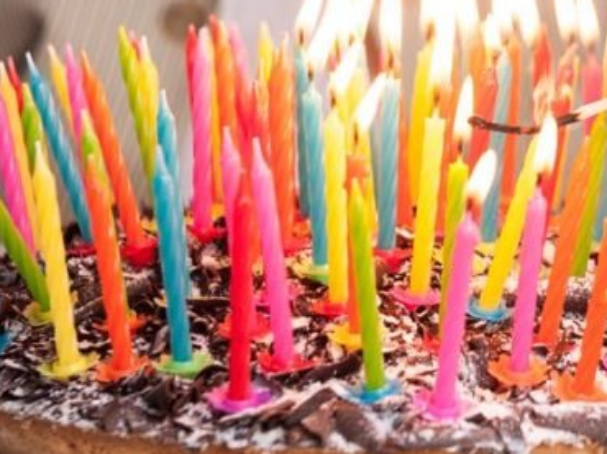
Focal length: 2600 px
### Roughly how long would you say the pink candle @ (x=456, y=297) is, in cm? No need to be exact. Spell it out.
Seven centimetres.

### Sanity check: how long is the yellow candle @ (x=54, y=276) really, in cm? No need to be exact. Spell it out.
Seven centimetres.

